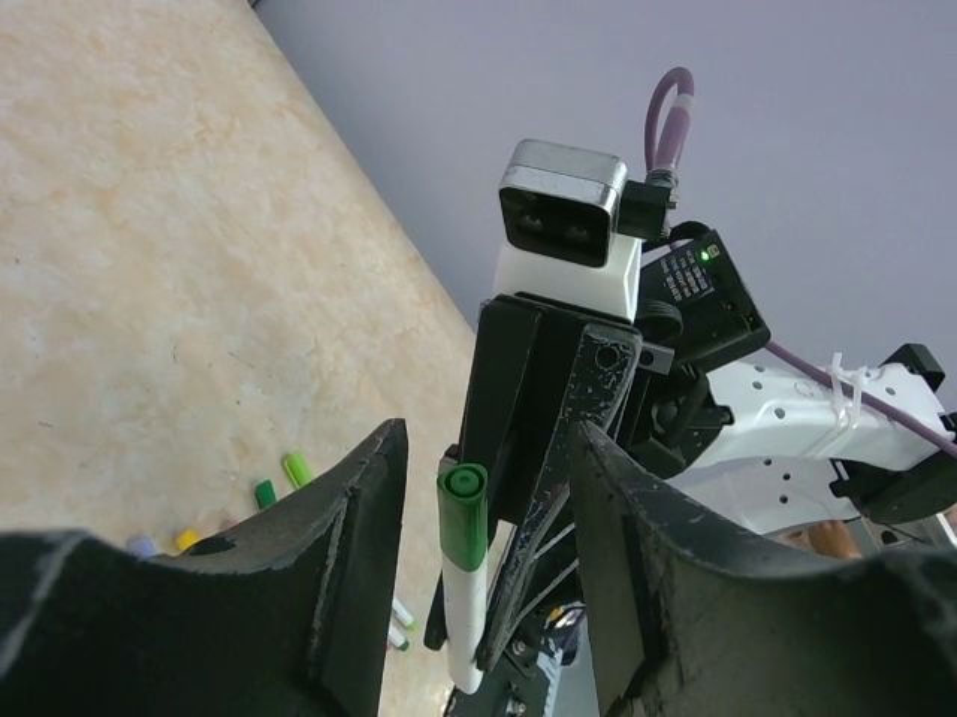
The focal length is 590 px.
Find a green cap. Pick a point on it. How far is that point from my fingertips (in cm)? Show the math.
Where the fingertips would meet: pixel (489, 434), depth ≈ 14.9 cm
Green cap: pixel (464, 499), depth ≈ 13.3 cm
Forward = object depth - fingertip depth = 13.3 - 14.9 = -1.6 cm
Right of the fingertips ≈ -0.6 cm
Down from the fingertips ≈ 1.3 cm
Straight-line distance = sqrt(forward^2 + right^2 + down^2) = sqrt((-1.6)^2 + (-0.6)^2 + 1.3^2) = 2.1 cm
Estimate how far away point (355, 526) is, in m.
0.093
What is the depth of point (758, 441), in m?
0.370
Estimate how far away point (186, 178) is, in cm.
51.1
